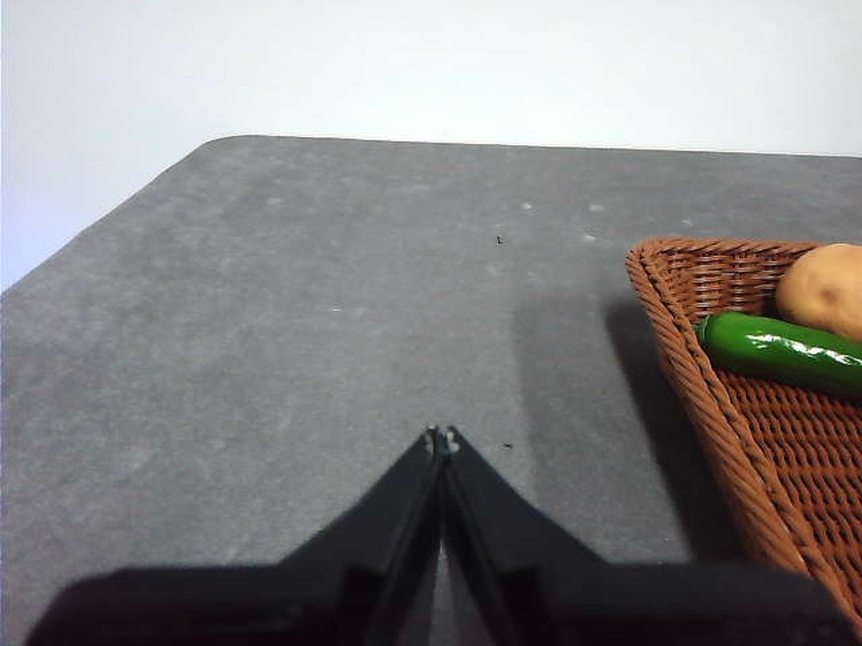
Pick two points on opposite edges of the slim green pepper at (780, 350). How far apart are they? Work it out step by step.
True span: about 3.1 cm
Opposite edges: (774, 379), (787, 323)
Span in the image = sqrt((787 - 774)^2 + (379 - 323)^2) = 57 px
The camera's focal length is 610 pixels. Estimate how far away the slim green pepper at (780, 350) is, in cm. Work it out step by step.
Distance from the camera = focal length * true span / span in the image = 610 * 3.1 / 57 = 33.2 cm
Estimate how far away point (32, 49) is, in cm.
70.5
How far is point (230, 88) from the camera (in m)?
0.73
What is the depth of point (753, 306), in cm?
37.9
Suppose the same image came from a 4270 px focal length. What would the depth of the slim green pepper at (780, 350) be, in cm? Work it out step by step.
Distance from the camera = focal length * true span / span in the image = 4270 * 3.1 / 57 = 232.2 cm
